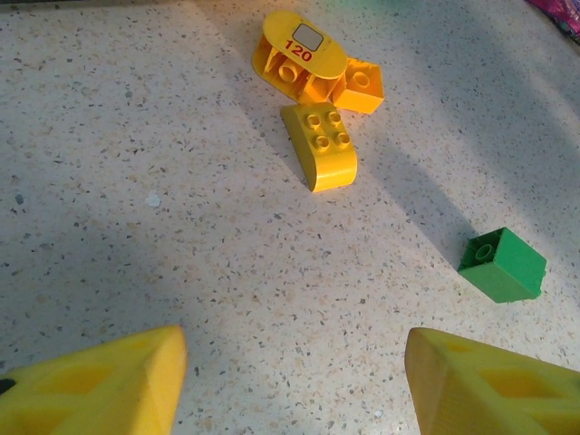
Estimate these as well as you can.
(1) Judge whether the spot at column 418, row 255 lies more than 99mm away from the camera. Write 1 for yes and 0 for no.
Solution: 1
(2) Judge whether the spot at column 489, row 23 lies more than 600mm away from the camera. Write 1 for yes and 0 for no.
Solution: 0
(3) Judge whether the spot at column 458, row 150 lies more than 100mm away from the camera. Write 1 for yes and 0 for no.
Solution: 1
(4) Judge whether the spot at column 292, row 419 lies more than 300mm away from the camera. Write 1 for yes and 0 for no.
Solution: 0
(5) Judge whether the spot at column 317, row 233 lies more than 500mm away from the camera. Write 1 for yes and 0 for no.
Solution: 0
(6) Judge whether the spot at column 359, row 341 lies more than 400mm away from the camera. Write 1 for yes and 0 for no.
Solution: 0
